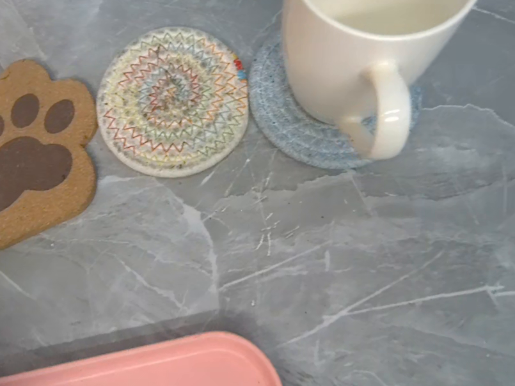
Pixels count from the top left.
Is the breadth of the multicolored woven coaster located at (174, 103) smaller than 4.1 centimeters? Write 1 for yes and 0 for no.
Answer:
0
